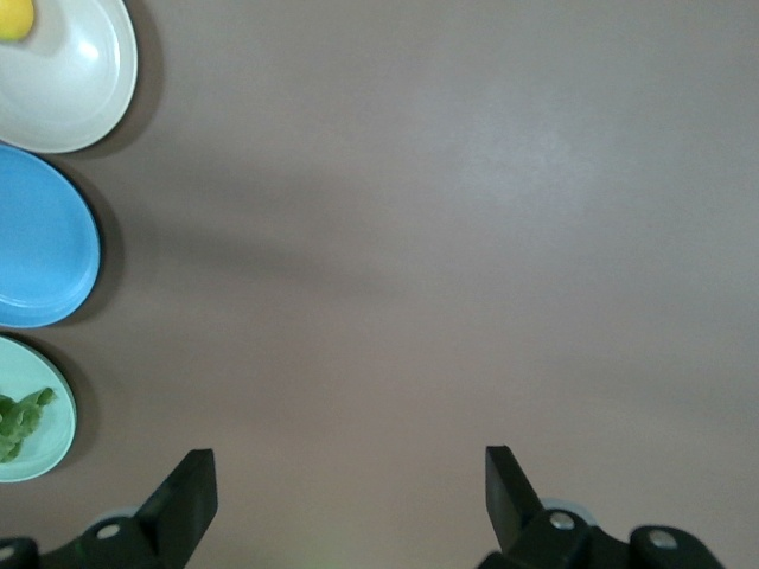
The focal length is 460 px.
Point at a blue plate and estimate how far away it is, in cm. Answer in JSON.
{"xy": [49, 231], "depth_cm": 49.6}
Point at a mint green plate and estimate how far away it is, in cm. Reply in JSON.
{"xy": [27, 372], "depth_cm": 54.1}
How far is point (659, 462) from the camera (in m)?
0.578
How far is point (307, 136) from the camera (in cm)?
48.0
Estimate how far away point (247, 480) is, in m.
0.588
